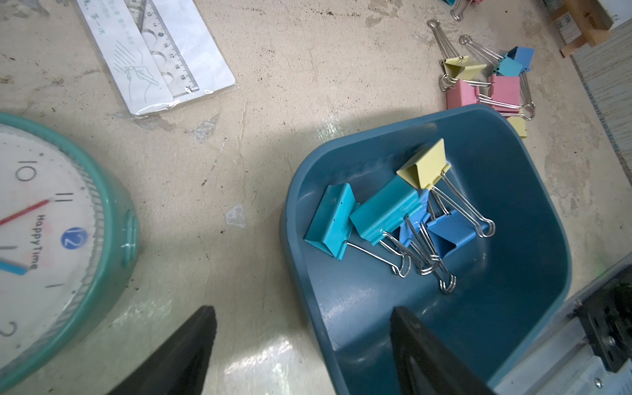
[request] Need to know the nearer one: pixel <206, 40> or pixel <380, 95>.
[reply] pixel <206, 40>
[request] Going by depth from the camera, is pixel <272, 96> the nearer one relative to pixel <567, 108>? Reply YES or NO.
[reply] YES
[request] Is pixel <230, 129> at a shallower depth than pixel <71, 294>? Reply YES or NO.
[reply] NO
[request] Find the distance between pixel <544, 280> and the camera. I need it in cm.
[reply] 20.0 cm
